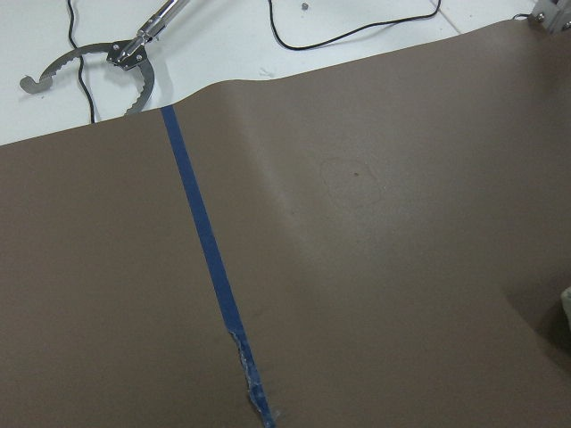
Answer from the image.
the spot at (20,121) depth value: 0.472 m
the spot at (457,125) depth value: 0.343 m
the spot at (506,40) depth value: 0.397 m
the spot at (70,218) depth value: 0.292 m
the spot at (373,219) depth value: 0.297 m
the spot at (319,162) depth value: 0.321 m
